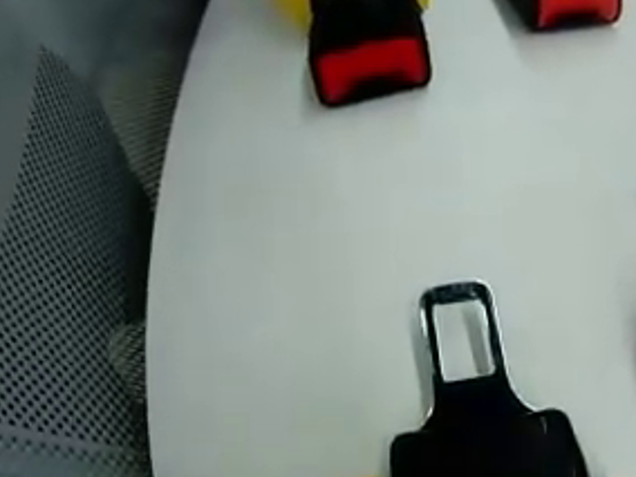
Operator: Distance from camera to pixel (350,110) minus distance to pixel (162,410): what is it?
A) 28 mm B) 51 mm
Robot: B
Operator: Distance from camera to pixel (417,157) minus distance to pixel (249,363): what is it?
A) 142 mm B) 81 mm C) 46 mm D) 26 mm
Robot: D
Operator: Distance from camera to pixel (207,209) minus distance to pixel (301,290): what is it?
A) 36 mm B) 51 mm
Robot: A
